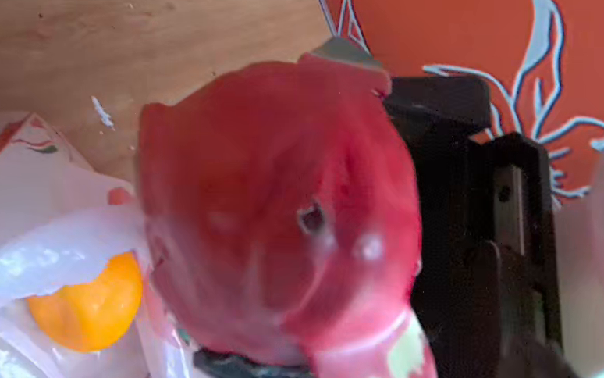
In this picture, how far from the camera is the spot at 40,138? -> About 0.271 metres
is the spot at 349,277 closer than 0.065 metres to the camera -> No
